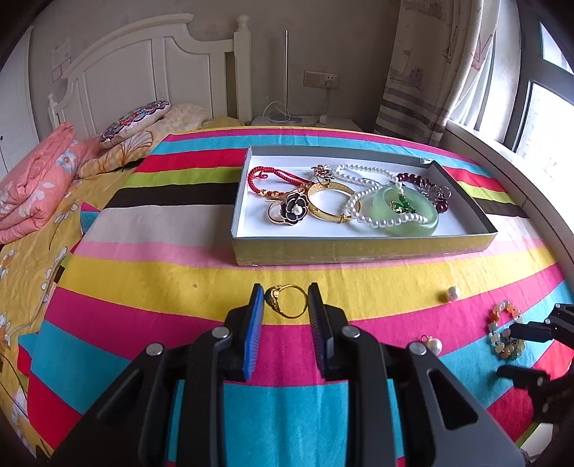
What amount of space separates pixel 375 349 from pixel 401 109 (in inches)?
37.11

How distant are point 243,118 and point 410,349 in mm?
1156

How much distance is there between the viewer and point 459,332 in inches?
5.04

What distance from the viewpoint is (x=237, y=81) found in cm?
85.2

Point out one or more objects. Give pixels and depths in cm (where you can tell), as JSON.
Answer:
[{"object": "gold ring", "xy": [286, 301]}, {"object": "jewelry box", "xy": [362, 249], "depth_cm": 16.5}]

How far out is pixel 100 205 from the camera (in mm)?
503

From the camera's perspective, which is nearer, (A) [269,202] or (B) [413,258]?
(B) [413,258]

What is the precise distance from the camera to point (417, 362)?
0.185ft

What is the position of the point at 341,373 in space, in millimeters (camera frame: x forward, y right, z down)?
(67, 20, 49)

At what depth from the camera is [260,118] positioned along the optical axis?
971 millimetres

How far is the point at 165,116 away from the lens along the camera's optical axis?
76.8cm

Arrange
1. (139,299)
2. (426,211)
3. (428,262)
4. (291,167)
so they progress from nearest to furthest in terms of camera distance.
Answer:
(139,299), (428,262), (426,211), (291,167)

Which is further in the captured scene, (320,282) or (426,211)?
(426,211)

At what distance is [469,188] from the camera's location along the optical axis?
0.988 ft

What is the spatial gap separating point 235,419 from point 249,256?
0.12 metres

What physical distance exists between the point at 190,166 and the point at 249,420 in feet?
1.05

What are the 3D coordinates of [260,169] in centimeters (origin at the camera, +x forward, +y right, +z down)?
(23.7, -2.8, -7.5)

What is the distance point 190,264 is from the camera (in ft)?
0.57
